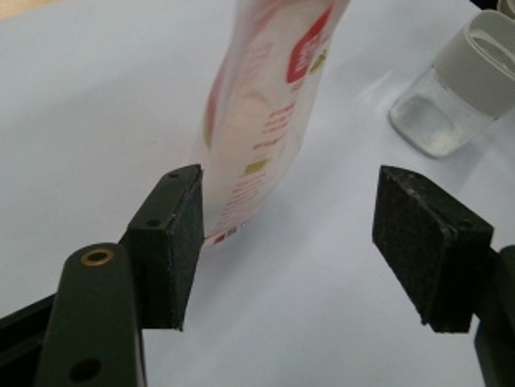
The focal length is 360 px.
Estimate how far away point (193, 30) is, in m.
0.338
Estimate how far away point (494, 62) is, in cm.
25.8
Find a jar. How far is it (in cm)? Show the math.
Pixel: (475, 80)
Edge pixels: (437, 55), (499, 117)
Size in the image = sqrt((499 - 437)**2 + (117 - 55)**2) = 88 px
True size ~ 6.9 cm
Distance from the camera = focal length * true size / size in the image = 360 * 6.9 / 88 = 28.2 cm
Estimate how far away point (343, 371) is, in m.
0.231
